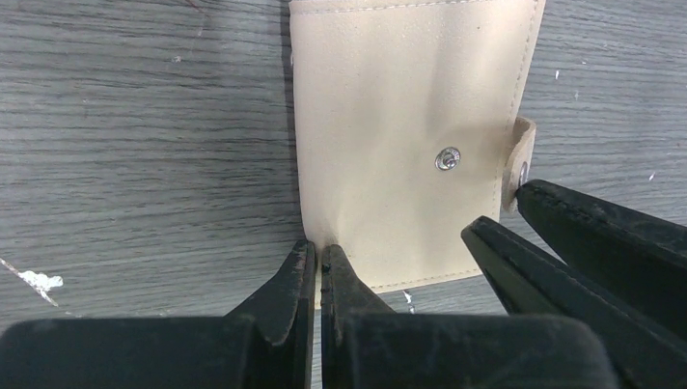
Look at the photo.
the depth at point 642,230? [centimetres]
9.5 cm.
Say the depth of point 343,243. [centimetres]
15.0 cm.
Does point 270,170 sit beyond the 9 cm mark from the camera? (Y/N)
Y.
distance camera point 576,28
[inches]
6.5 in.
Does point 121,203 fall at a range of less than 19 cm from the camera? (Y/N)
Y.
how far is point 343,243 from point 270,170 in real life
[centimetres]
3.7 cm.
